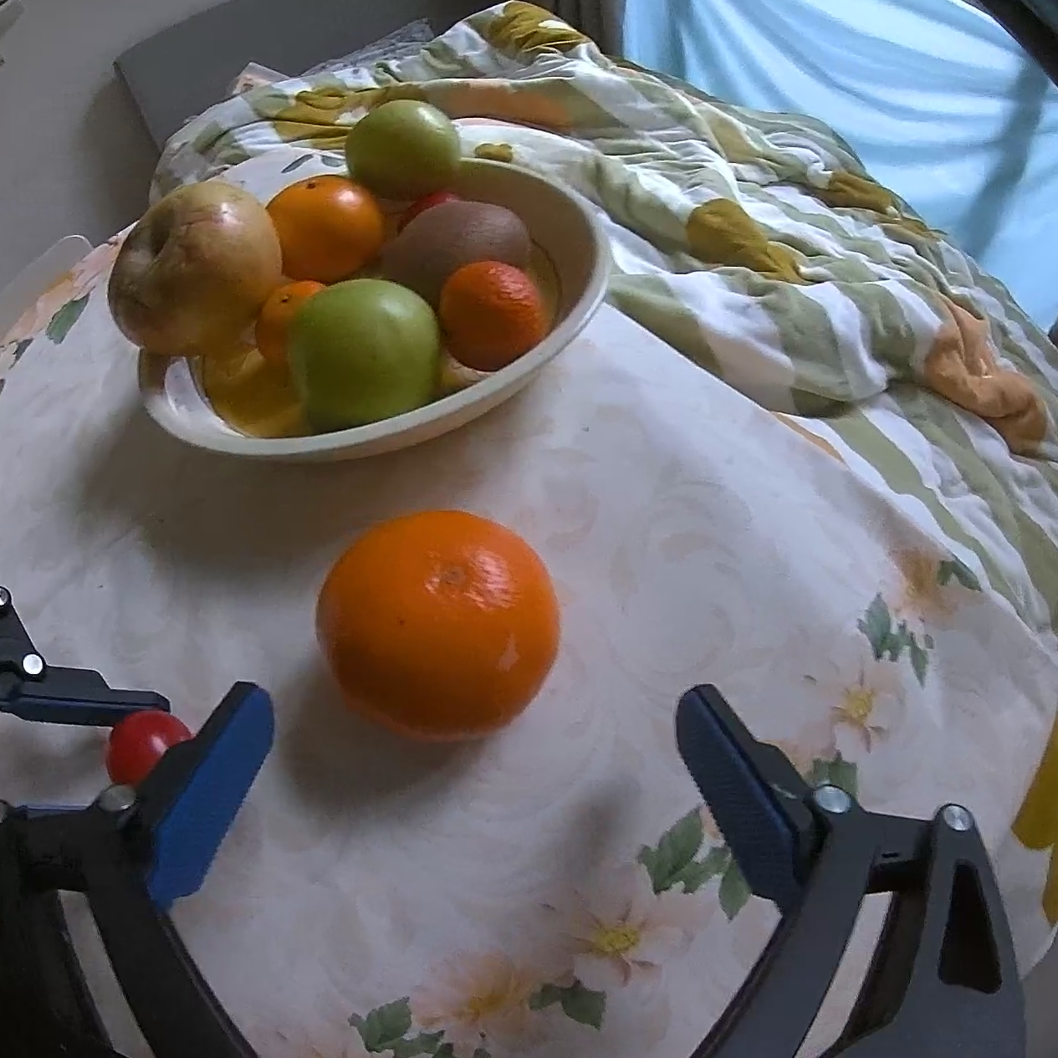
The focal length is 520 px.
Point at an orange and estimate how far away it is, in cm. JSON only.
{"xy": [439, 612], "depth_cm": 10.5}
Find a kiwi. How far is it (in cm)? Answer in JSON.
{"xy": [453, 235], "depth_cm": 15.9}
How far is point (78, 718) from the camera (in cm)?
11.9
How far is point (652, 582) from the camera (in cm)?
14.7
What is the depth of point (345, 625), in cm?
11.2
